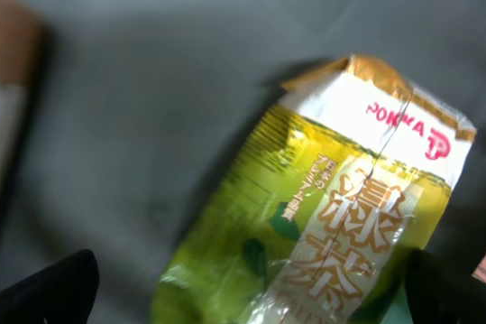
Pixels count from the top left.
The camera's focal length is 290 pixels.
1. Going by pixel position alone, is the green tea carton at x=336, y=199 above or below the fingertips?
above
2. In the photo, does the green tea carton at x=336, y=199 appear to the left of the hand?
no
